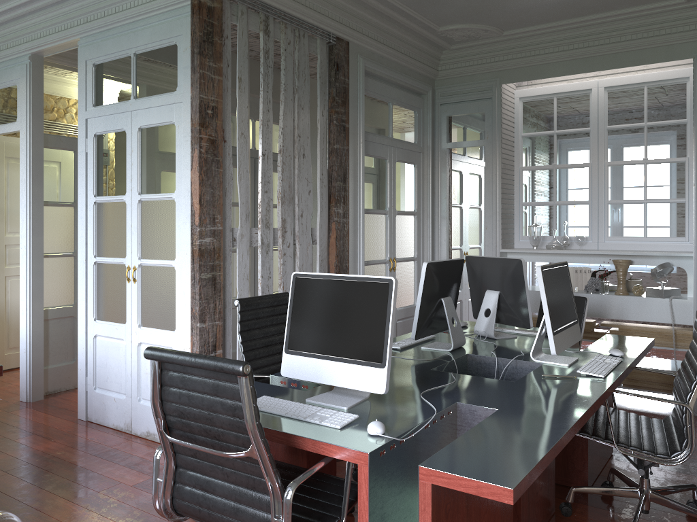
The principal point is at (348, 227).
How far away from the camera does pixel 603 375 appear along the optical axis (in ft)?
8.71

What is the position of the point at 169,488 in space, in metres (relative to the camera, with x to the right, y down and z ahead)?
(-0.59, 0.86, 1.99)

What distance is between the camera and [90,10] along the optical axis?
4.18 metres

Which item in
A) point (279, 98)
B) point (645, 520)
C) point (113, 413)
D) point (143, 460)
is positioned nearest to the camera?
point (645, 520)

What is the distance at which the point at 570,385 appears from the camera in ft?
8.31

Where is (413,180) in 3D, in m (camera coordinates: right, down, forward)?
(0.59, -0.42, 5.45)

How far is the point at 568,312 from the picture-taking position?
305 centimetres

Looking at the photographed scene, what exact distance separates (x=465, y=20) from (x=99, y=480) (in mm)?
4002

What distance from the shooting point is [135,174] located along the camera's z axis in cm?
403

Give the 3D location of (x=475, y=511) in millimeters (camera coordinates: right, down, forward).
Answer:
(403, 903, 1913)

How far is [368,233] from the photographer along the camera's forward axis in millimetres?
4825

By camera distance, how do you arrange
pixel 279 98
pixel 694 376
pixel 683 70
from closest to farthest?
pixel 694 376, pixel 683 70, pixel 279 98

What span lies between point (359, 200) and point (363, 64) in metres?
1.04

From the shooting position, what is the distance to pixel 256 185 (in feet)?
19.4

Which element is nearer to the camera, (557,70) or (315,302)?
(315,302)

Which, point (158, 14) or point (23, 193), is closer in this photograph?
point (158, 14)

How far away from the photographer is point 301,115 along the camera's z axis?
4.09m

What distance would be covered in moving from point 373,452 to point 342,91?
3.12 metres

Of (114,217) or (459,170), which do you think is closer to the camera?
(114,217)

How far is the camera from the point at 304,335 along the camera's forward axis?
2.36 m

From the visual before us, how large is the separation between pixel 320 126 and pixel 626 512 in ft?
9.64

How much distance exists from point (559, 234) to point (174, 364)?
14.1 feet

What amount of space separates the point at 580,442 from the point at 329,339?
174 cm
